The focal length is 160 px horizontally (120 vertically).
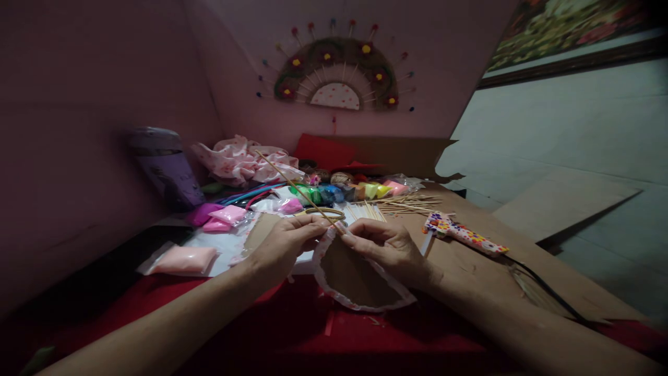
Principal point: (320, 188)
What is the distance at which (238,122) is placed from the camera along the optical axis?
0.51 meters

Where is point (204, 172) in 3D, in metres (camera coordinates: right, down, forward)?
(-0.323, -0.060, 0.455)

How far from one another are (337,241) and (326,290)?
0.07 metres

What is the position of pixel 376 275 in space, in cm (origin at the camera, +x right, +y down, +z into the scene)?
(6.5, 13.5, 19.2)

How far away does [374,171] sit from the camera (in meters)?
0.60

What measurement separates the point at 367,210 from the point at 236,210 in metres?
0.29

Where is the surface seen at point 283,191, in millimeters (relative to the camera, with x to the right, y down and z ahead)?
(-98, 9, 428)

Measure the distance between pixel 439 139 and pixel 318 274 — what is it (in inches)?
26.32

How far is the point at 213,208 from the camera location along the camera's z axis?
1.120 ft

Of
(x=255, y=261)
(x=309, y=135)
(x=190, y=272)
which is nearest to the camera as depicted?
(x=255, y=261)

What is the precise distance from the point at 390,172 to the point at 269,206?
465 mm

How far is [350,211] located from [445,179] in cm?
52.1

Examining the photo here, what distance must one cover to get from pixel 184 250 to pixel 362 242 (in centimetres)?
25.7

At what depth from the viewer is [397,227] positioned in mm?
190

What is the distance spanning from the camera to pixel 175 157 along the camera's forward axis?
29.1 cm

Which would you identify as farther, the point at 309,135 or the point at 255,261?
the point at 309,135

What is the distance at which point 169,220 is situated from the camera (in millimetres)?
336

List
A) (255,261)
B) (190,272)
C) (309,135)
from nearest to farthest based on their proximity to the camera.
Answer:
(255,261)
(190,272)
(309,135)

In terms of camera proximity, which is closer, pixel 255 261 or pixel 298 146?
pixel 255 261

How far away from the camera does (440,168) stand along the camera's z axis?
1681mm

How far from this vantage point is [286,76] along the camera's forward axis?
1.401ft

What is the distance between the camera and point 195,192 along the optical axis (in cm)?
33.7
